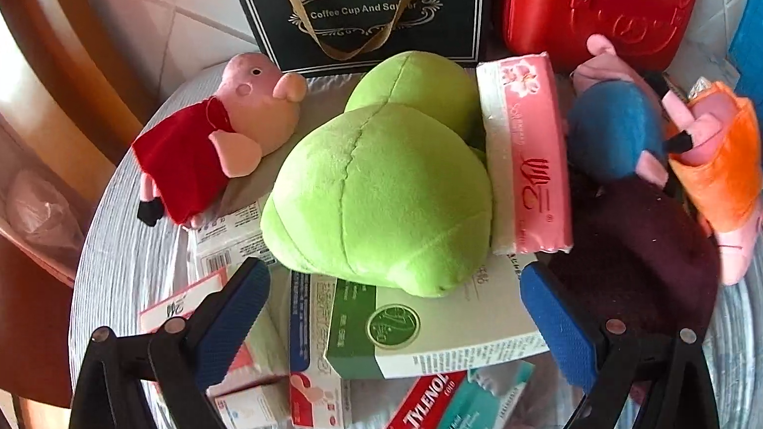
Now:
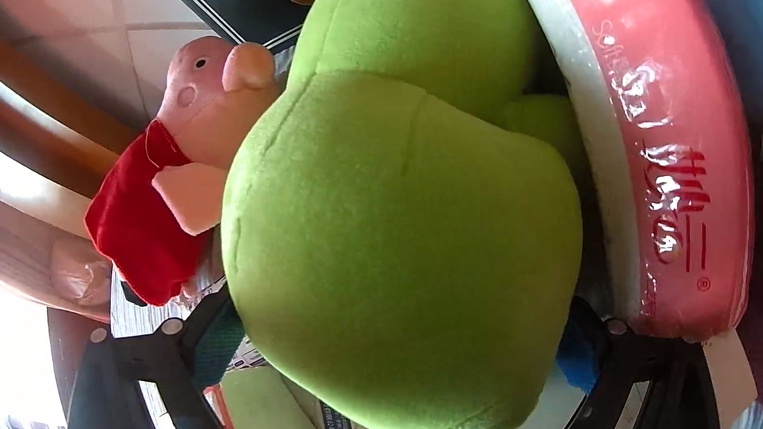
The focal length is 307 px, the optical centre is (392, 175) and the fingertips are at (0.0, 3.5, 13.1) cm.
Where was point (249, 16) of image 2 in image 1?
[284, 46]
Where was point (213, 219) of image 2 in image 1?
[246, 171]
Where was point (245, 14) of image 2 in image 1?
[282, 44]
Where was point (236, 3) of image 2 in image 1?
[280, 35]
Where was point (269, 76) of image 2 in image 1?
[302, 96]
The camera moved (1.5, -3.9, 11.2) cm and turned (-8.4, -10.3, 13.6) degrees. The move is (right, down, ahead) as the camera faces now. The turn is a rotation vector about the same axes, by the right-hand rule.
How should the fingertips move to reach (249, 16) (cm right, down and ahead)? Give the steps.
Match in image 1: (284, 46)
Lens distortion: too large to triangulate
Depth ≈ 21.0 cm
Right of the camera ≈ -11.9 cm
Down from the camera ≈ -13.2 cm
From the fingertips = (right, down, depth) - fingertips = (-11.9, -13.2, 21.0) - (0.0, 3.5, 13.1) = (-11.9, -16.7, 7.9) cm
Between the fingers? no
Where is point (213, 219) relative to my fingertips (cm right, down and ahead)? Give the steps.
Match in image 1: (246, 171)
Lens distortion: large, but it mostly cancels out here
Without the rotation = (246, 171) rotated by (8.4, 10.3, -13.6) degrees = (306, 154)
Parallax in x = 306 - 213 = 93 px
Pixels from centre = 306 - 392 = -86 px
Depth = (focal length × move right - pixels from centre × move ahead) / parallax = (307 × 1.5 - (-86) × 11.2) / 93 = (460.5 - (-963.2)) / 93 = 1423.7 / 93 = 15.3 cm
Right of the camera ≈ -10.3 cm
Down from the camera ≈ 2.5 cm
From the fingertips = (right, down, depth) - fingertips = (-10.3, 2.5, 15.3) - (0.0, 3.5, 13.1) = (-10.3, -1.0, 2.2) cm
Between the fingers? no
